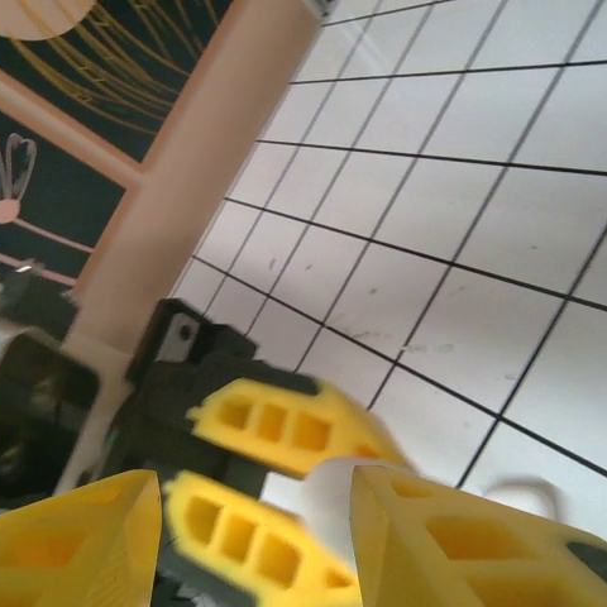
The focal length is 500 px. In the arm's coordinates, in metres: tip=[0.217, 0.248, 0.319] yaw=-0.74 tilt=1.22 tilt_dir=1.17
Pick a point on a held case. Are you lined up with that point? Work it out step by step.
Held case: pixel (335, 500)
Where the gripper would land, going straight down: (328, 514)
Offset right in the image ~ 0.002 m
Offset up in the image ~ 0.002 m
Image right, in the arm's axes = (cos(yaw), sin(yaw)) = (cos(-0.74), sin(-0.74)) = (0.738, -0.674)
Image up, in the arm's axes = (-sin(yaw), cos(yaw)) = (0.674, 0.738)
Move = offset right * image right + offset up * image up = 0.002 * (0.738, -0.674) + 0.002 * (0.674, 0.738) = (0.003, 0.000) m
Target = tip + move = (0.217, 0.248) + (0.003, 0.000) = (0.220, 0.248) m
Distance to move = sqrt(0.003**2 + 0.000**2) = 0.003 m
Lined up (within 0.02 m)? 0.003 < 0.02, so yes
